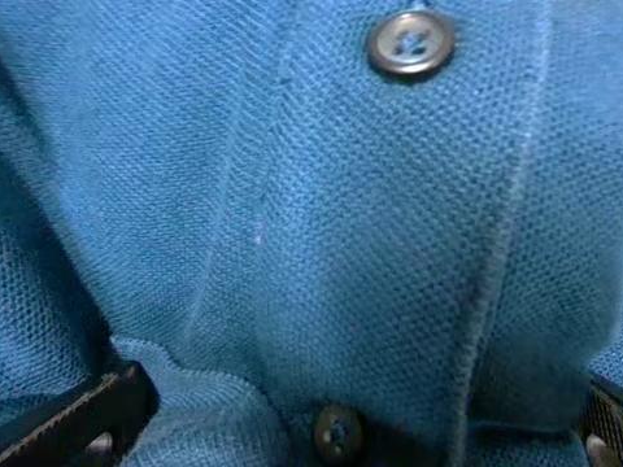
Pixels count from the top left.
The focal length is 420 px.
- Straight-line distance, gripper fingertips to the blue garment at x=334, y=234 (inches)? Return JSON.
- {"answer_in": 1.6}
